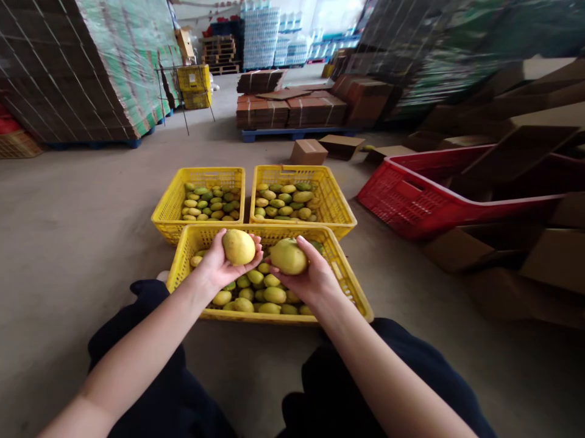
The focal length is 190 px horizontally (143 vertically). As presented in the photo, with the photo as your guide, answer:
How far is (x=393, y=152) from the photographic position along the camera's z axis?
1.606 m

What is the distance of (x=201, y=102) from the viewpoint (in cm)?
237.9

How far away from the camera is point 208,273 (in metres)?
0.254

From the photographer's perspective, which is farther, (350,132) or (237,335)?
(350,132)

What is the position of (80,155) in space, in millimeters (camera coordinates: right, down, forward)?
(-2024, -865, 1274)

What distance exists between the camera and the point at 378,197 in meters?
1.253

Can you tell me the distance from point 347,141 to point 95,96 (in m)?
1.948

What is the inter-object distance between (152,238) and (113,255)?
20.1 cm

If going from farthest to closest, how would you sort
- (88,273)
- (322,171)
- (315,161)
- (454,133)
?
1. (454,133)
2. (315,161)
3. (322,171)
4. (88,273)

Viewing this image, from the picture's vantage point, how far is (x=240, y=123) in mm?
1576

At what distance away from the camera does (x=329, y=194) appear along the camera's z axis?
0.988m

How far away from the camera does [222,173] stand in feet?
3.174

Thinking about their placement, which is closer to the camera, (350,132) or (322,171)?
(322,171)

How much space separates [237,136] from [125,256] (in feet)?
5.500

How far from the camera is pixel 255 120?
5.280 ft

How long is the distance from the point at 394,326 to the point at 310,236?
0.369m

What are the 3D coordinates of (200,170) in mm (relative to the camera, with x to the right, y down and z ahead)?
(-448, -336, 902)

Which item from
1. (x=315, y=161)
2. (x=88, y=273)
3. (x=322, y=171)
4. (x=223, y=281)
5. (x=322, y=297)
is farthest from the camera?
(x=315, y=161)

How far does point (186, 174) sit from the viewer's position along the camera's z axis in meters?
0.900

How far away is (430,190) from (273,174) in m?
0.619

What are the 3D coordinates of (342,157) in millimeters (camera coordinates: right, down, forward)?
(333, -615, 1696)

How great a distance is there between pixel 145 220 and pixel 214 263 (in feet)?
2.932

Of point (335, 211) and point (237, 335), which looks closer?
point (237, 335)
